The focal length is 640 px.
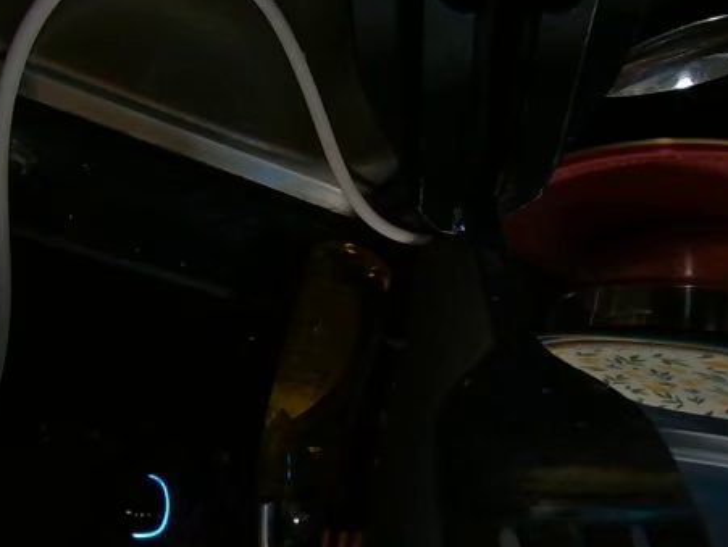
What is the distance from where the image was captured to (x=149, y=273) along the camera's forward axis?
54.3 centimetres

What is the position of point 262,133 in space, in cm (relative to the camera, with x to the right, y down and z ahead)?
(-7.4, -10.2, 48.0)

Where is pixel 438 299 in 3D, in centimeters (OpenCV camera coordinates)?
(5.2, 1.9, 44.7)

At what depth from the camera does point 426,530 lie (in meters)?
0.39

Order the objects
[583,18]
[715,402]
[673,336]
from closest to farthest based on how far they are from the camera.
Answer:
1. [583,18]
2. [673,336]
3. [715,402]

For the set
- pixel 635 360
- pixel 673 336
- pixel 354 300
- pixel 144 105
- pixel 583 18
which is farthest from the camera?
pixel 354 300

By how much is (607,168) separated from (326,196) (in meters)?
0.24

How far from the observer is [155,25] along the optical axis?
0.47 metres

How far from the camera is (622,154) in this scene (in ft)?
0.93

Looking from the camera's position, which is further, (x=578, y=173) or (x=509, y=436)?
(x=578, y=173)

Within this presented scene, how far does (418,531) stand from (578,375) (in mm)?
340

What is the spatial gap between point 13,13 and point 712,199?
17.35 inches

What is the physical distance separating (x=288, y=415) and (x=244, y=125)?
226 mm

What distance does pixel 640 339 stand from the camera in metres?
0.31

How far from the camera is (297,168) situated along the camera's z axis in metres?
0.48

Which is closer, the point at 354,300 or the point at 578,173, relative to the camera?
the point at 578,173

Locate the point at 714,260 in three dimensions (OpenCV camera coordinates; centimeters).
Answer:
(17.6, -0.7, 31.0)

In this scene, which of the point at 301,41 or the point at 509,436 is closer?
the point at 509,436

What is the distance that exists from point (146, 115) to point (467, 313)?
26.3 cm

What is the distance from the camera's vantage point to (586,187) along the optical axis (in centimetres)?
32.0

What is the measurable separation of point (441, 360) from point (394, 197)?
0.13 metres

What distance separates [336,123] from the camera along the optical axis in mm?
475

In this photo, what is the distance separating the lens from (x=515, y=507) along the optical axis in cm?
7.2
